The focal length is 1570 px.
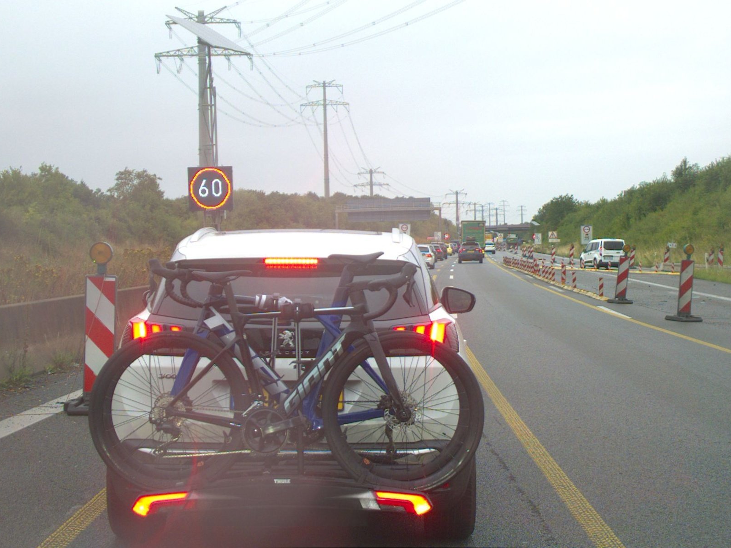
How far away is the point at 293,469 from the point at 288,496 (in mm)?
385

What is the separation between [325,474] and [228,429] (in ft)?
1.69

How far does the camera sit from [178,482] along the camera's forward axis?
6.80 meters

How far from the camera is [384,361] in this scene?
21.1ft

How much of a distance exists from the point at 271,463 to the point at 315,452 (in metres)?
0.18

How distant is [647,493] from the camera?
957 cm

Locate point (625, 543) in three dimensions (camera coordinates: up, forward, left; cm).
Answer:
(-136, 793, -132)

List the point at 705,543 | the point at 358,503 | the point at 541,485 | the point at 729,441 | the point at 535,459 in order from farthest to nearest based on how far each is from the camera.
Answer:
1. the point at 729,441
2. the point at 535,459
3. the point at 541,485
4. the point at 705,543
5. the point at 358,503

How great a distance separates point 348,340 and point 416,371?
1.69 feet

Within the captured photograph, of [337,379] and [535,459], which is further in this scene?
[535,459]

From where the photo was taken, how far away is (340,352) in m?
6.71

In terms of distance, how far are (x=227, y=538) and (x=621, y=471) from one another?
4.67 m

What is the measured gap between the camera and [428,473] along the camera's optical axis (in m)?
6.57

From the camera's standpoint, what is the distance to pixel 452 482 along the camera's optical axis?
6534mm

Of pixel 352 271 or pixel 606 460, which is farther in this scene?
pixel 606 460

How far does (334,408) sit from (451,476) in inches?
26.5

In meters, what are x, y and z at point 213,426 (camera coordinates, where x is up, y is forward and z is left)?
(-0.68, 7.06, 0.69)

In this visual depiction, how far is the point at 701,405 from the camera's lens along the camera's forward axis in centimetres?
1459

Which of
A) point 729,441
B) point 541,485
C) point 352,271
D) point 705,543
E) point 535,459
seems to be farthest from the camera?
point 729,441

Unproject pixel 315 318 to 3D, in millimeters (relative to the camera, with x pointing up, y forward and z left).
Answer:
(-182, 6506, 206)

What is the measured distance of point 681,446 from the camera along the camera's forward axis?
11.6 m

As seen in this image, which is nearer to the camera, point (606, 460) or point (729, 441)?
point (606, 460)

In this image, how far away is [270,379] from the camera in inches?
264
